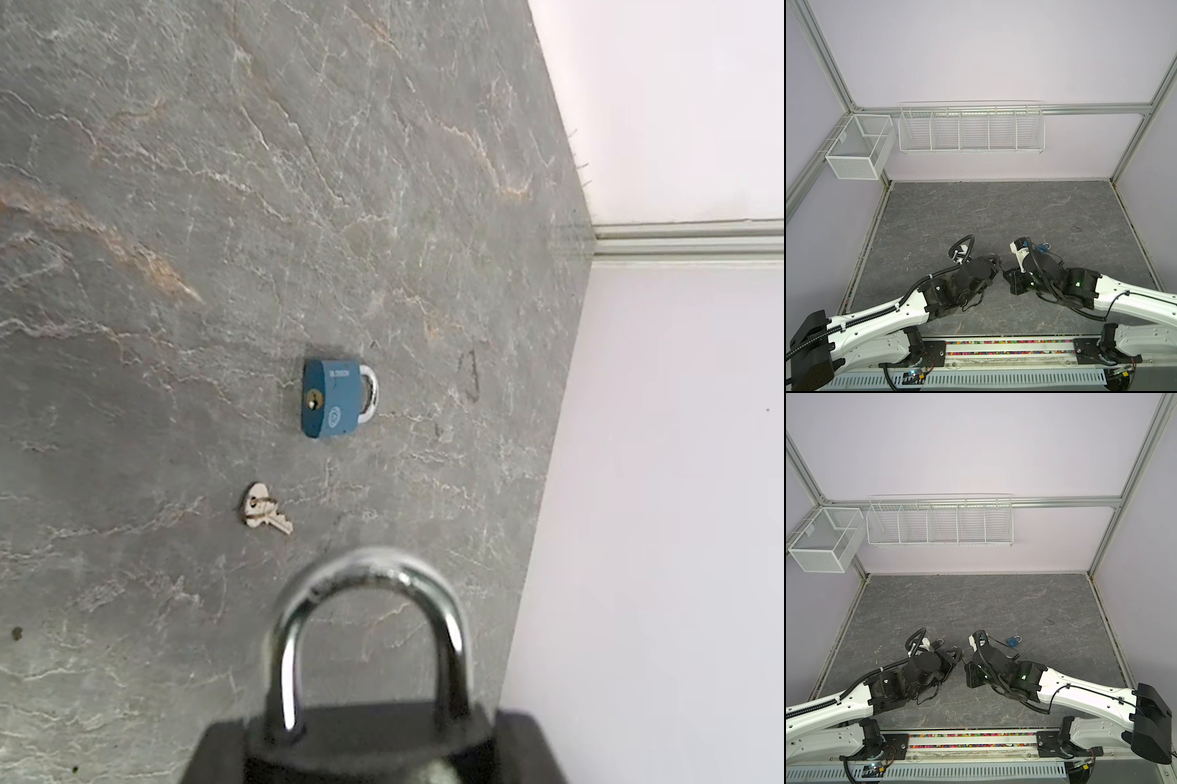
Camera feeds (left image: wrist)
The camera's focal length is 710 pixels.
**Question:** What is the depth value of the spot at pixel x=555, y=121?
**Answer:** 686 millimetres

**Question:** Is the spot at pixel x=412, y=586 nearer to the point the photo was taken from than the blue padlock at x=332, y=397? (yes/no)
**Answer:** yes

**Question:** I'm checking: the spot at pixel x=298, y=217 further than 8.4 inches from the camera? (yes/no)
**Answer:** yes

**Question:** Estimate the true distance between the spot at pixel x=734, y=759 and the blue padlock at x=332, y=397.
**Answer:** 506 millimetres

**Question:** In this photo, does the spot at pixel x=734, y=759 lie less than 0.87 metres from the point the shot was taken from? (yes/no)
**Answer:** yes

